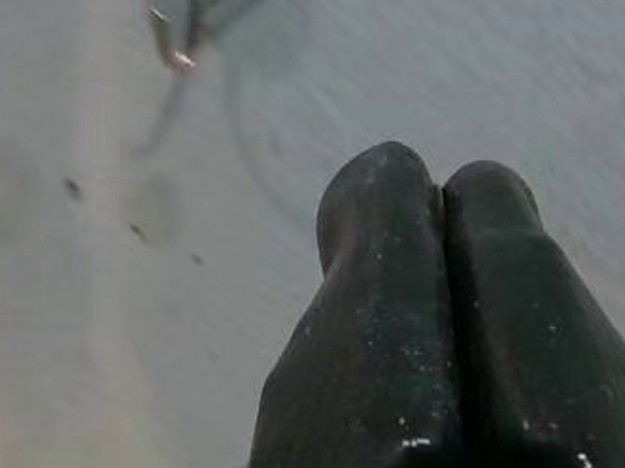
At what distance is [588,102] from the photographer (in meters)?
0.168

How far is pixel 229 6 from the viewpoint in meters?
0.226

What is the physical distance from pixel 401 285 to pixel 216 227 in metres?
0.187

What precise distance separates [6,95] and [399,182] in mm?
262

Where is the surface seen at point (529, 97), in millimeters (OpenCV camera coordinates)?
(51, -32, 177)

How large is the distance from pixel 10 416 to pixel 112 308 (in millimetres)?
102

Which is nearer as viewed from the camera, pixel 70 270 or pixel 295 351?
pixel 295 351

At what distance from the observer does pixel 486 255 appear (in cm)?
7.4

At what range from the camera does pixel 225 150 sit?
241 mm

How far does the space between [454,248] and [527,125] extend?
0.108m

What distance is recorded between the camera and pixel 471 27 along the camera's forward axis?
0.182 m

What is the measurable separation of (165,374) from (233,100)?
0.107m

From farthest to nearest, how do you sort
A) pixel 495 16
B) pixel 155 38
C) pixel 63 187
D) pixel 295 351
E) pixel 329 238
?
pixel 63 187
pixel 155 38
pixel 495 16
pixel 329 238
pixel 295 351

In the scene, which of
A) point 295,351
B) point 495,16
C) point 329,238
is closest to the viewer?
point 295,351

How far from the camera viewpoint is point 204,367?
27.0cm

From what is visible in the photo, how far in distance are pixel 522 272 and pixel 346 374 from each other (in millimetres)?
20

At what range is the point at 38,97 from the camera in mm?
297

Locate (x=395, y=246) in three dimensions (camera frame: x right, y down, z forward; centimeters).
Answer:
(0.8, 0.1, 7.4)

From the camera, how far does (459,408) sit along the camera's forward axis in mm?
63

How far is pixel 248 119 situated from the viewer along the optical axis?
23.3cm

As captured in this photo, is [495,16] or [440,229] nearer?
[440,229]

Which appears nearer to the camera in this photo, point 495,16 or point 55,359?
point 495,16

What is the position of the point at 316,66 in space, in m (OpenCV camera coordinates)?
(0.001, -0.047, 0.213)
